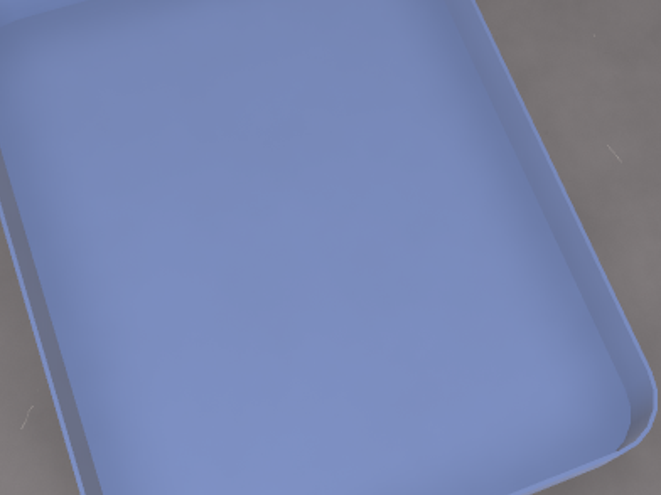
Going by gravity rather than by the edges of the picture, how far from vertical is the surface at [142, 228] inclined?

around 90°

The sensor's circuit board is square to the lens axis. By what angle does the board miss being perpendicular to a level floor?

around 69°

